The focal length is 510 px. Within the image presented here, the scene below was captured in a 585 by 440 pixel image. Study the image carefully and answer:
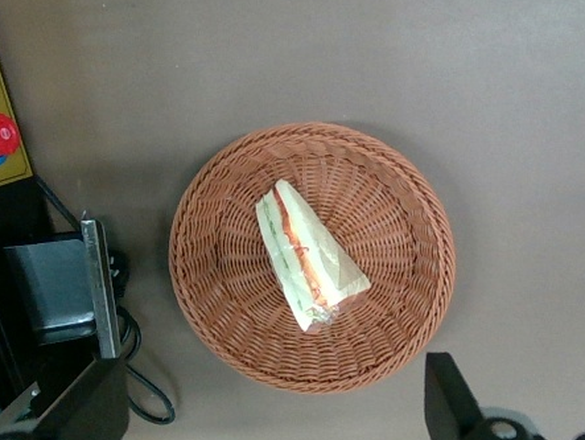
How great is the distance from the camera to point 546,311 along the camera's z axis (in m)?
0.559

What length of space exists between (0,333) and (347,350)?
34.4 cm

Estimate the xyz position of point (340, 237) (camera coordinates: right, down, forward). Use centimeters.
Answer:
(5.3, 1.8, 55.7)

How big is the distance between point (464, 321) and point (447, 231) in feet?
0.466

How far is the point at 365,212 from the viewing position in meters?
0.545

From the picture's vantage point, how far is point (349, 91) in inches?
20.65

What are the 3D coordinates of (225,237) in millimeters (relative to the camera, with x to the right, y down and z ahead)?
(-73, 18, 578)

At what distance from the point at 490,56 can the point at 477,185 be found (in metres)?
0.135

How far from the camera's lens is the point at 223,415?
0.660 meters

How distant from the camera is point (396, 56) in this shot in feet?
1.663

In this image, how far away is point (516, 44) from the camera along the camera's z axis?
1.592 feet

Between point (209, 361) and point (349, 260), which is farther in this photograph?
point (209, 361)

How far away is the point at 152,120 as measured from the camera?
22.26 inches

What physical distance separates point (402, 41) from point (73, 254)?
39.5 centimetres

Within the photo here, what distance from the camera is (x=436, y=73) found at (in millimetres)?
506

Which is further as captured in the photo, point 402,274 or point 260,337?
point 260,337

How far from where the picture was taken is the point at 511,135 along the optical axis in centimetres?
51.1

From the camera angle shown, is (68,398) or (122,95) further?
(122,95)

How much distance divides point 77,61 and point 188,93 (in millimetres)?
122

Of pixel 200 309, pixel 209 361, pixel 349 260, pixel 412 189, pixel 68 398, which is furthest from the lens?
pixel 209 361

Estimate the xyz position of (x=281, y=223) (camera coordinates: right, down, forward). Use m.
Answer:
(-0.009, 0.003, 0.512)

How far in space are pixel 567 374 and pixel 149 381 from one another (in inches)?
19.72

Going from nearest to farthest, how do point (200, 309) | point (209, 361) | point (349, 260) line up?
1. point (349, 260)
2. point (200, 309)
3. point (209, 361)
